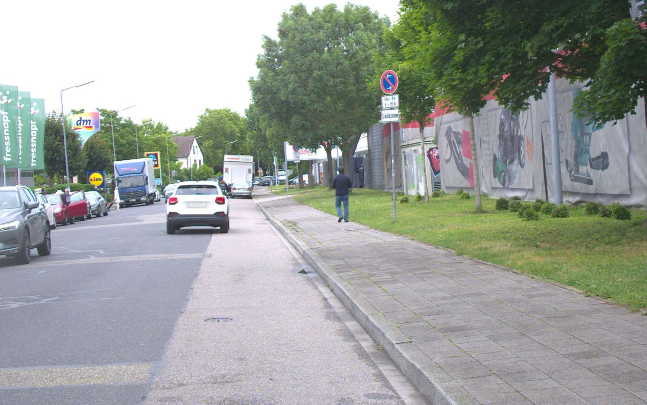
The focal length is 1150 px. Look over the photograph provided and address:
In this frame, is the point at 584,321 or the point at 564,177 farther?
the point at 564,177

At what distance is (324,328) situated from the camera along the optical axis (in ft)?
38.6

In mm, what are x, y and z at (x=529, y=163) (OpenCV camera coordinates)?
(6414, -1054, 35614)

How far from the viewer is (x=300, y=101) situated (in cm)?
6000

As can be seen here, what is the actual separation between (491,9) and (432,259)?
13.0 ft

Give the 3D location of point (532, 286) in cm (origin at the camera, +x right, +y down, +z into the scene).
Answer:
(238, 98, 1297)

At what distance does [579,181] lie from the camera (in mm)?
29672

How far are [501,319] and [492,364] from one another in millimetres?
2191

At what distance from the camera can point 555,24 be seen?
16.4 meters

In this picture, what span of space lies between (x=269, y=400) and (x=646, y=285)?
5.21 metres

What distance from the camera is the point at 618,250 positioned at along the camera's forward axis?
51.1 feet

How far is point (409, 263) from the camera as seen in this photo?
17561mm

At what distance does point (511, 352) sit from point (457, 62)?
10318 millimetres

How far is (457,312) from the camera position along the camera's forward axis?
444 inches

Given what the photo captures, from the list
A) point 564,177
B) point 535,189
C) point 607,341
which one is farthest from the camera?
point 535,189

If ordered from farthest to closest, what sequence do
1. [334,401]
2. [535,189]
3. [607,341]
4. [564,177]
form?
[535,189] → [564,177] → [607,341] → [334,401]

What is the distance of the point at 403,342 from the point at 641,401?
3267 mm

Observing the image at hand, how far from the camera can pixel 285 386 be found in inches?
335

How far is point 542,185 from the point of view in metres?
33.6

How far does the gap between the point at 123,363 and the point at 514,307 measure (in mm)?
3881

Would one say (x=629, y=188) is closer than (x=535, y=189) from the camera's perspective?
Yes

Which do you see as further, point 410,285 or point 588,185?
point 588,185

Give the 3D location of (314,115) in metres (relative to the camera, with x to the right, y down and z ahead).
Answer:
(-0.36, -4.29, 60.49)
